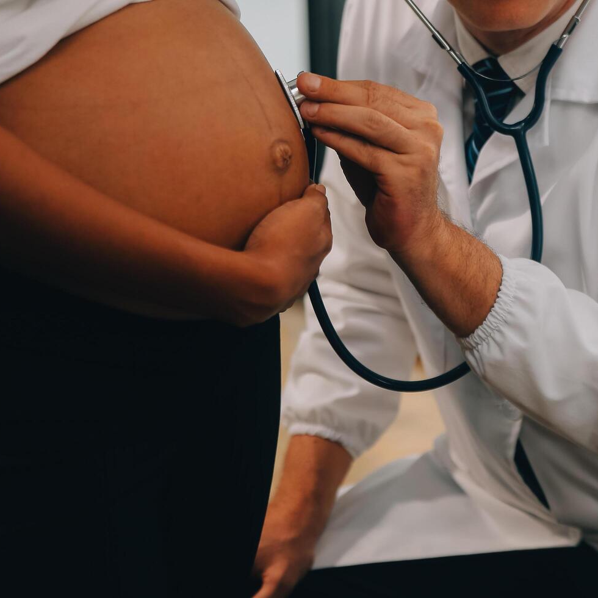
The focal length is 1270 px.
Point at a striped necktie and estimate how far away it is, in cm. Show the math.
Location: (498, 107)
Edge pixels: (468, 181), (501, 66)
Apparent size = √((501 - 468)² + (181 - 66)²) = 120 px
Actual size ≈ 9.9 cm
Distance from the camera = focal length · actual size / apparent size = 1270 · 9.9 / 120 = 104.8 cm
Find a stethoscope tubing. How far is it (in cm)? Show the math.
Location: (536, 225)
Edge pixels: (366, 379), (561, 49)
Apparent size = √((561 - 366)² + (379 - 49)²) = 383 px
Actual size ≈ 29.2 cm
Distance from the camera = focal length · actual size / apparent size = 1270 · 29.2 / 383 = 96.8 cm
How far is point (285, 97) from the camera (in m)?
0.810
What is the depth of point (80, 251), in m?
0.685
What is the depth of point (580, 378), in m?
0.904
